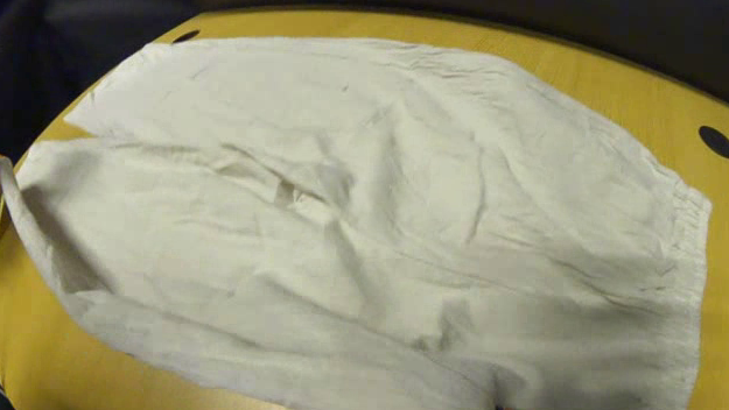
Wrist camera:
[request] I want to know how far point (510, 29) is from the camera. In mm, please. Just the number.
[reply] 382
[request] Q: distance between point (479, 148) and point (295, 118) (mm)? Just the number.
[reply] 156
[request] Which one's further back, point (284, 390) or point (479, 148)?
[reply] point (479, 148)
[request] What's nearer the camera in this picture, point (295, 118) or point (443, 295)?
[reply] point (443, 295)
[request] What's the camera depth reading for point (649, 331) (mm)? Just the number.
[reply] 151
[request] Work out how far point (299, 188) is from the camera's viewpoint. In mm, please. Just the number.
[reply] 251
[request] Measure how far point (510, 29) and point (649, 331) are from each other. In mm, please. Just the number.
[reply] 398
